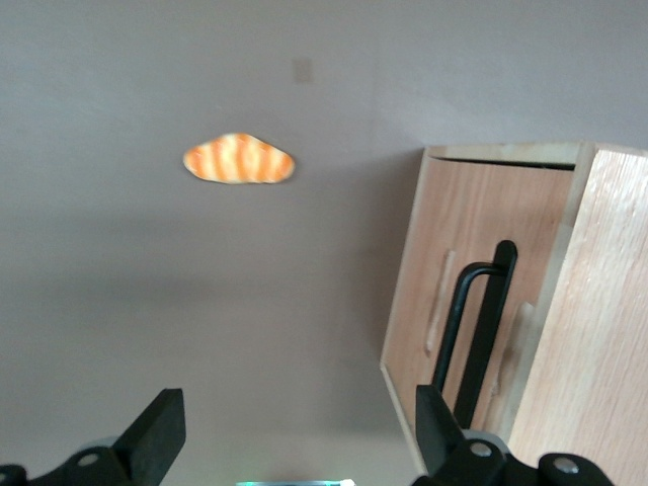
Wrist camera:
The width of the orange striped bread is 60 millimeters.
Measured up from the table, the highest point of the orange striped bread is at 37 millimeters.
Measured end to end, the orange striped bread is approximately 135 millimeters.
